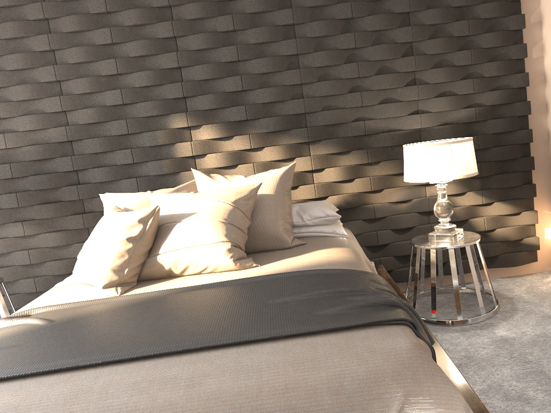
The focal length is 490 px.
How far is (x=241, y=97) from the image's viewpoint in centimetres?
341

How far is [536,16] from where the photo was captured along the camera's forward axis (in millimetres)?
3315

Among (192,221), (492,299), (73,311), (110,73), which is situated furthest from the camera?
(110,73)

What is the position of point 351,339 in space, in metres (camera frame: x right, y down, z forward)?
(0.24, 0.42, 1.55)

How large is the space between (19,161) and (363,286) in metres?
2.69

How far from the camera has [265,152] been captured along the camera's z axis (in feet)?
11.3

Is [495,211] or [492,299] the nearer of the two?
[492,299]

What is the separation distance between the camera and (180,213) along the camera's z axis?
255cm

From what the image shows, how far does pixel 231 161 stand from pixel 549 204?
93.1 inches

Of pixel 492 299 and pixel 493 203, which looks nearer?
pixel 492 299

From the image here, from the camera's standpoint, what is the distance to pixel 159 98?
342cm

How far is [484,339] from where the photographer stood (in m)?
2.63

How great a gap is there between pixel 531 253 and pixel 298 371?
2.75 meters

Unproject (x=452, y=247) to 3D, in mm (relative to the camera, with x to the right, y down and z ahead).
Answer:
(1068, 250, 2876)

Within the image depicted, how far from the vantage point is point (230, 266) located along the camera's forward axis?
243cm

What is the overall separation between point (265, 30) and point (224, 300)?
205 cm

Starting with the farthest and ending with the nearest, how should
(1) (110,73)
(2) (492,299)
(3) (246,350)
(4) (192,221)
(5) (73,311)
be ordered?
(1) (110,73)
(2) (492,299)
(4) (192,221)
(5) (73,311)
(3) (246,350)

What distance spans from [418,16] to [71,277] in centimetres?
278

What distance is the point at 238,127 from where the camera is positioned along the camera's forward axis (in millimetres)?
3427

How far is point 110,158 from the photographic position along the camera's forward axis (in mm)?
3487

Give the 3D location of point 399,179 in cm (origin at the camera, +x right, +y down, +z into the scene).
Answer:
(88, -20, 345)

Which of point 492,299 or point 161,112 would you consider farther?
point 161,112

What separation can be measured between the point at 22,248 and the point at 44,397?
7.71 feet
